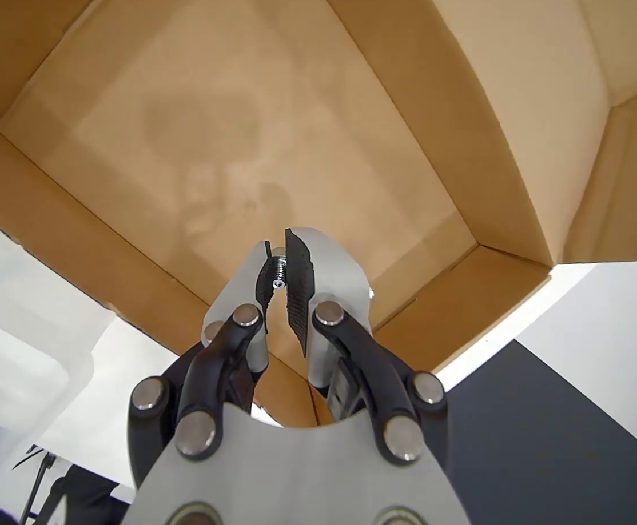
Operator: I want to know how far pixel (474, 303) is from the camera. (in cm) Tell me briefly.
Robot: 21.3 centimetres.
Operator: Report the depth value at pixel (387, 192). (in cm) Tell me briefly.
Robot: 21.0 centimetres.
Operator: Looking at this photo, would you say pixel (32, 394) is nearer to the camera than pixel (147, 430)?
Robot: no
